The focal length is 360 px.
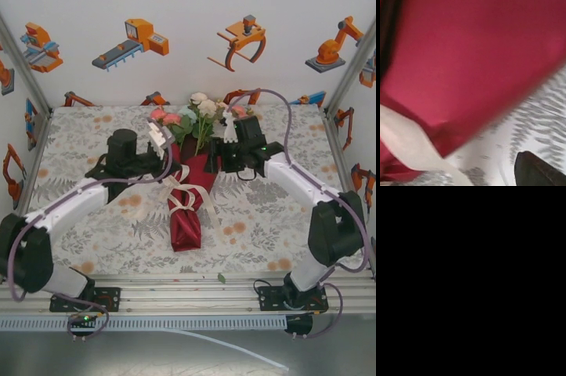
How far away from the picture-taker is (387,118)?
0.722 ft

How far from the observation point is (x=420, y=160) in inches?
8.94

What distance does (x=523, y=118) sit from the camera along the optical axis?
270 mm

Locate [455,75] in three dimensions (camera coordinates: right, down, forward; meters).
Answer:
(-0.011, -0.011, 0.220)

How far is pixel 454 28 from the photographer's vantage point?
0.21 meters

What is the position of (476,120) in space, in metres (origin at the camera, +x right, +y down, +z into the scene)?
(0.002, 0.018, 0.234)

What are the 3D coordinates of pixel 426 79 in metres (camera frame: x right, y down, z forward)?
(-0.029, -0.008, 0.223)

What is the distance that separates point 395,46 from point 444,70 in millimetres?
38

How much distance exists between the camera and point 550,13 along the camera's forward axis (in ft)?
0.68

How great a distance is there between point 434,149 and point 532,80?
0.245 ft

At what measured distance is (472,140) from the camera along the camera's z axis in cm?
28.5

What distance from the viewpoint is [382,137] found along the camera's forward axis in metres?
0.22

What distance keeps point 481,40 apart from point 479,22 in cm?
1.1

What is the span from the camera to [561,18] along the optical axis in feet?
0.69

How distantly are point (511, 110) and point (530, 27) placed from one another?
8.0cm

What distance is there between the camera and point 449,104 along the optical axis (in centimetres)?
22.4
